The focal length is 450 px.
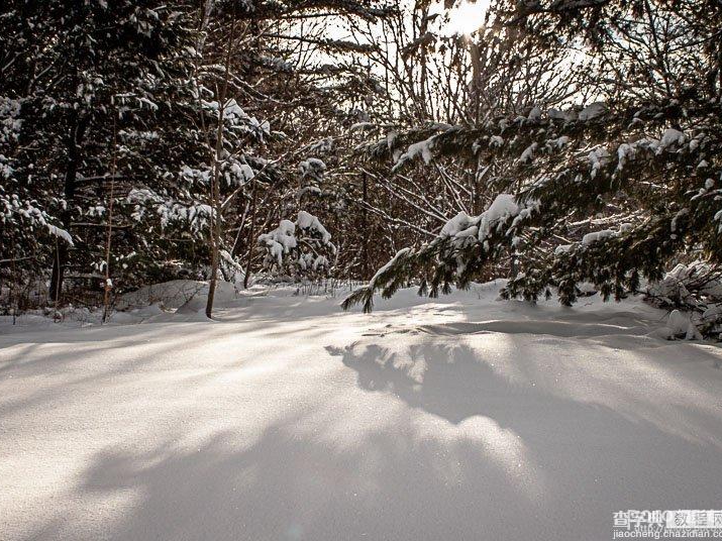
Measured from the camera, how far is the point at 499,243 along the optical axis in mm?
3022

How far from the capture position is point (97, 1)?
5781mm

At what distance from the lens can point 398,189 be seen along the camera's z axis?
859cm

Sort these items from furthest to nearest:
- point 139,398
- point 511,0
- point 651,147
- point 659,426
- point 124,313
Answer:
point 124,313
point 511,0
point 651,147
point 139,398
point 659,426

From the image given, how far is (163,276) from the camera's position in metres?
7.73

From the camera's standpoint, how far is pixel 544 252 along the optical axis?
249 inches

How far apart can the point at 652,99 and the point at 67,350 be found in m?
3.91

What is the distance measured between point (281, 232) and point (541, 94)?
516 centimetres

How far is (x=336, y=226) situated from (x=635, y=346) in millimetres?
10174

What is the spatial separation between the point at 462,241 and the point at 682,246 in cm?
143

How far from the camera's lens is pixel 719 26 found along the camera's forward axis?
3374 millimetres

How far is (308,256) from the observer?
30.8 feet

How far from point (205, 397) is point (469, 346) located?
1.38 meters

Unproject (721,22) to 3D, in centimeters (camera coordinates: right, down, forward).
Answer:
(281, -193, 348)

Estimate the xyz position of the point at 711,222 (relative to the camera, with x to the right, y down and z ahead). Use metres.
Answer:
(1.83, -0.25, 2.33)

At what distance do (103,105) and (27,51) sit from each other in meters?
1.08

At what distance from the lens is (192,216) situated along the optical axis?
633 cm

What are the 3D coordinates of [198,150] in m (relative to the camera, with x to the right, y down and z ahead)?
(-2.48, -1.83, 6.90)

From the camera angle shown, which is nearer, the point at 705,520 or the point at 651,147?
the point at 705,520

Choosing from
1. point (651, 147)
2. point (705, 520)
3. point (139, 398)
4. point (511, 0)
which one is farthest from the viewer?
point (511, 0)

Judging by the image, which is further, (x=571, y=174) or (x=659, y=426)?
(x=571, y=174)

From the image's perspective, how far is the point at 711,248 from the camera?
2.38 meters

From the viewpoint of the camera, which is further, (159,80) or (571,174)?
(159,80)
